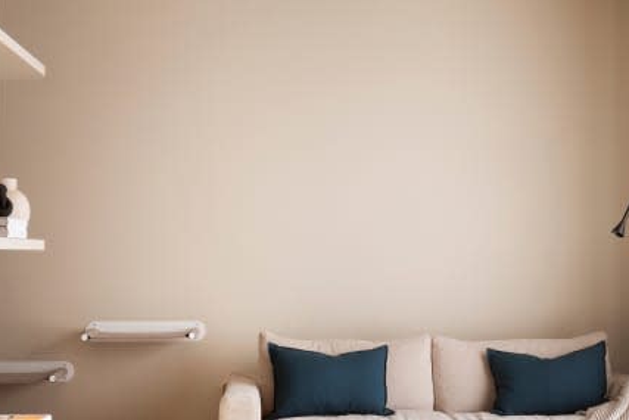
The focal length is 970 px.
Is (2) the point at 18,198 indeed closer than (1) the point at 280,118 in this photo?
Yes

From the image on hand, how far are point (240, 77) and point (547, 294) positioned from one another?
2.06 meters

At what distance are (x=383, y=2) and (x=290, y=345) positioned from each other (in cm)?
197

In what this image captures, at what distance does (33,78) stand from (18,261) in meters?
1.11

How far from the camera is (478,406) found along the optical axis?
4.92 m

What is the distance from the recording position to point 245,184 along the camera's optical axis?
5.32m

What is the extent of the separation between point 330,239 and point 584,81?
1.65m

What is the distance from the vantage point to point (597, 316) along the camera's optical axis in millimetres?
5457

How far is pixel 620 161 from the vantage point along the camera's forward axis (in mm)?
5510

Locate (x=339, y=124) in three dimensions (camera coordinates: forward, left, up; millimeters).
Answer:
(5379, -135, 470)

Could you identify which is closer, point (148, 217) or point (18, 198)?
point (18, 198)

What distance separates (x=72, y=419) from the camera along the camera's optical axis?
519 cm

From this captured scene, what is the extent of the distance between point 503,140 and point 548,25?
0.69 metres

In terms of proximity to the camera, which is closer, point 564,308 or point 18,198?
point 18,198

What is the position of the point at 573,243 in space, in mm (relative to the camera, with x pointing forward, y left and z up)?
(5464, -1417, -188)

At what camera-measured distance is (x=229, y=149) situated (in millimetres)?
5325

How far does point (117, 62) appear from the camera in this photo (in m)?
5.28

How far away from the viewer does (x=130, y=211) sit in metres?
5.26

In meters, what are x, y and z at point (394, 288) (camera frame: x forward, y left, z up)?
(5.37, -0.43, -0.43)

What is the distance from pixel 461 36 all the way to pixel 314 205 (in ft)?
4.08

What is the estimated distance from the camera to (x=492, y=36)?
548cm
